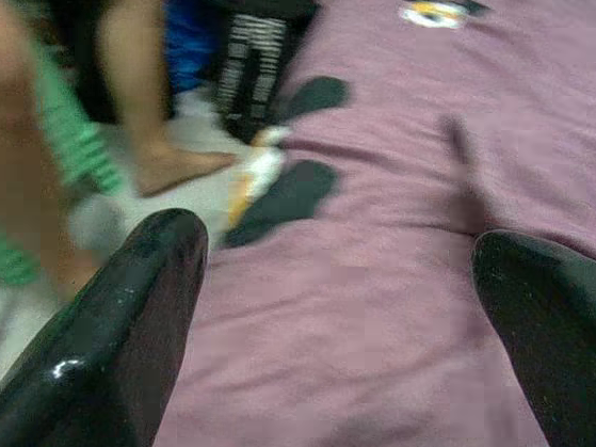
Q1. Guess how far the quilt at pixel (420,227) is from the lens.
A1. 0.282 meters

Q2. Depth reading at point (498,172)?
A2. 0.213 meters

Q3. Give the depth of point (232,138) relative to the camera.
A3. 1.152 meters

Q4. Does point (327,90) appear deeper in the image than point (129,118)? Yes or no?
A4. No

